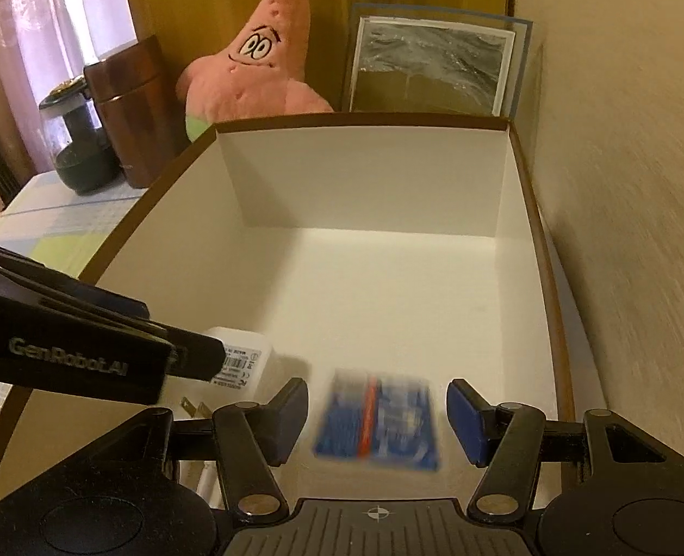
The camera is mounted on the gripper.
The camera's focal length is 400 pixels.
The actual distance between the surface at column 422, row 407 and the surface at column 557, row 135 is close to 276 millimetres.
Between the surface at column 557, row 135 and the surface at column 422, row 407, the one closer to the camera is the surface at column 422, row 407.
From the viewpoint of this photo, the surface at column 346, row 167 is 328 millimetres away.
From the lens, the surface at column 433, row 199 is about 333 millimetres away.
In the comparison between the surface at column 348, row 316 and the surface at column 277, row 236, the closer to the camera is the surface at column 348, row 316.
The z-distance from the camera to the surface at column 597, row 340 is 252 millimetres.
